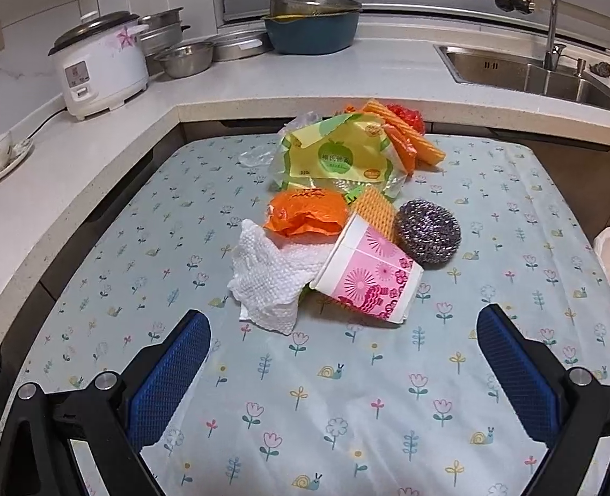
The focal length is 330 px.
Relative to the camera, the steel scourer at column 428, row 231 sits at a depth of 0.301 m.
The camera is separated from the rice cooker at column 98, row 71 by 0.555 m.
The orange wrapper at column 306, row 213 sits 0.279 m from the camera.
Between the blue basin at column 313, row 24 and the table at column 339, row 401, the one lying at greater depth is the blue basin.
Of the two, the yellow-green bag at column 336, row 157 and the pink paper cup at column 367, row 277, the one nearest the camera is the pink paper cup.
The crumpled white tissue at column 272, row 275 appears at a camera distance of 0.277 m.
